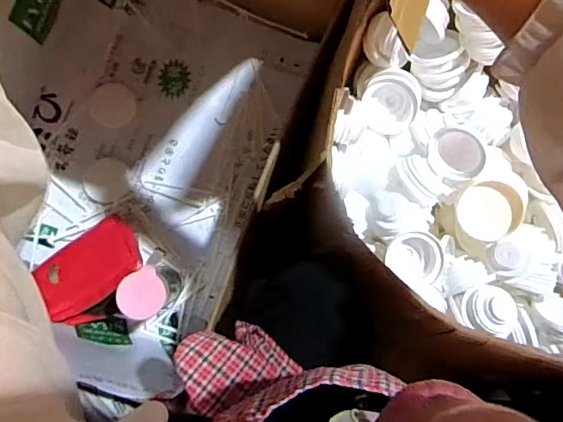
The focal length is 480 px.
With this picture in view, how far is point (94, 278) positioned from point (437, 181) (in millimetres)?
558

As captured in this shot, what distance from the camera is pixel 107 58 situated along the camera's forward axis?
884mm

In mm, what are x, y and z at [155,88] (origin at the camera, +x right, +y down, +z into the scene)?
(-233, -227, 897)

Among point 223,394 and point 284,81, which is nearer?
point 223,394

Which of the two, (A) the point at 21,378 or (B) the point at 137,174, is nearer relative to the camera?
(A) the point at 21,378

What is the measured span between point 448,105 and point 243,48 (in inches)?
17.69

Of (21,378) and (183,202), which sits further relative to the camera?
(183,202)

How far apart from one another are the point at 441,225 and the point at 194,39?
1.867 ft

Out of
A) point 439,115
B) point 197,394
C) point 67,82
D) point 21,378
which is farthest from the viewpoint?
point 67,82

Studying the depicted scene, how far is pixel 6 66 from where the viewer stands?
0.78 metres

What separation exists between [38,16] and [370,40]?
0.48 metres

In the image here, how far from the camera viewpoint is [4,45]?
2.536 ft

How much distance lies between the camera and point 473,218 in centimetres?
58.5

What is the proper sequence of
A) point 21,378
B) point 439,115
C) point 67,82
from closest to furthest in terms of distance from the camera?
point 21,378, point 439,115, point 67,82

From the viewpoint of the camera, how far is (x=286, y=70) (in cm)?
91.9

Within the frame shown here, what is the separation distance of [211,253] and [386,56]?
1.565 ft

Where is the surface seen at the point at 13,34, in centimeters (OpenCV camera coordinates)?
(-42.4, -28.0, 77.9)

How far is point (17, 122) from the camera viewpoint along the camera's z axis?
0.31 m

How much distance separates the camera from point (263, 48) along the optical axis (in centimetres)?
92.3

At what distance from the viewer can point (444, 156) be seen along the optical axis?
600mm

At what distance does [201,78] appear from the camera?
2.979 ft

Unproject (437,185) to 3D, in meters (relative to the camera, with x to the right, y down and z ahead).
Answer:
(0.205, -0.034, 0.613)

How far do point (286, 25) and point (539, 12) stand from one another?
752mm
